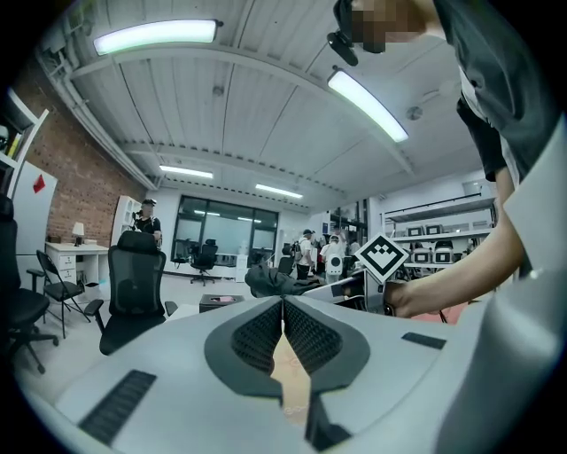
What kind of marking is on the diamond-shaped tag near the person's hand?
It has a black-and-white pattern of squares, like a printed fiducial marker.
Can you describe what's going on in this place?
This is a wide fisheye view of a bright indoor workspace with office chairs, desks, shelving and a brick wall. A person leans in at the right with an arm reaching forward, while several other people stand in the background. The dark jaws of a gripper are in the foreground.
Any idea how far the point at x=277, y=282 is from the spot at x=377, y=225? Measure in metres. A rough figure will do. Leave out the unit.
9.1
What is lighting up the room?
Bright white ceiling lights.
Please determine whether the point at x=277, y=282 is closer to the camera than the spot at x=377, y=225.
Yes.
